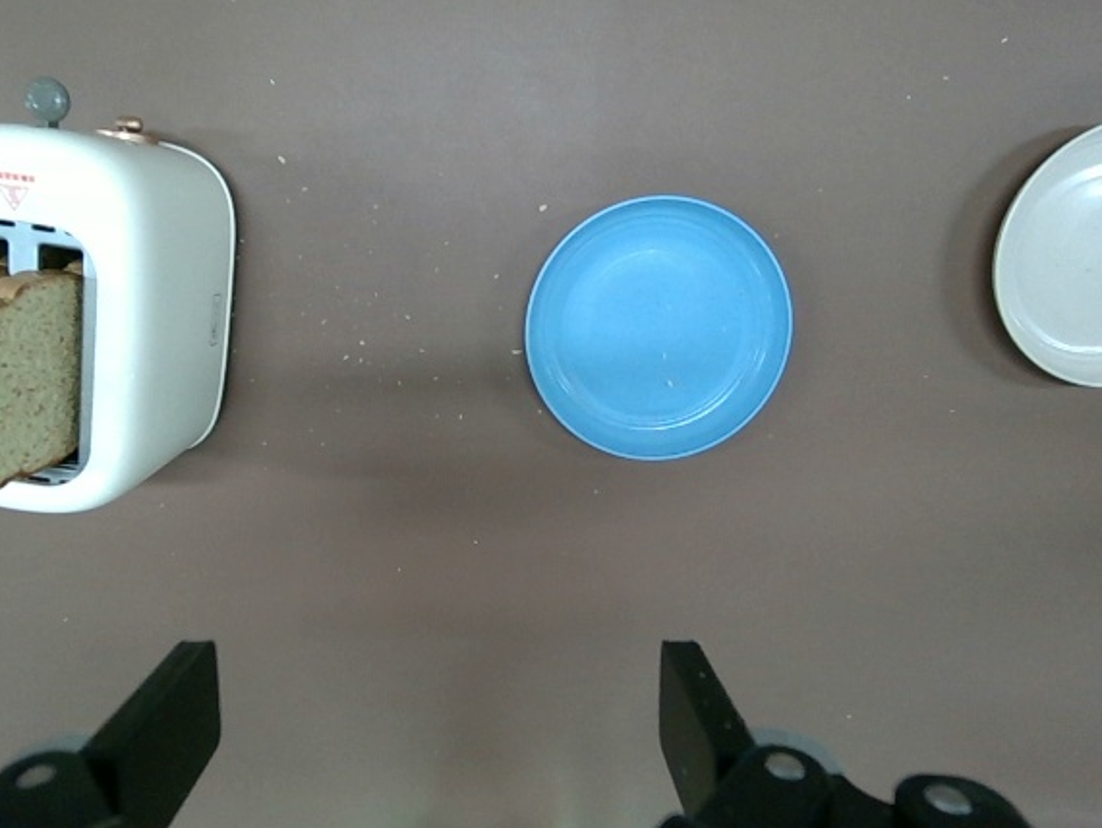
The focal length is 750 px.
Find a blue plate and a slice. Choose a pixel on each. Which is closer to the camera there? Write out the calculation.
Blue plate: pixel (662, 306), depth ≈ 57.1 cm
Slice: pixel (4, 358), depth ≈ 37.8 cm
Depths: 37.8 < 57.1
Closer to the camera: slice
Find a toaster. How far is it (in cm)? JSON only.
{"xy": [120, 200], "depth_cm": 40.5}
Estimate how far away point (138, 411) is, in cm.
44.1
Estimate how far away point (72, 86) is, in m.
0.542
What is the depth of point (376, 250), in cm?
56.8
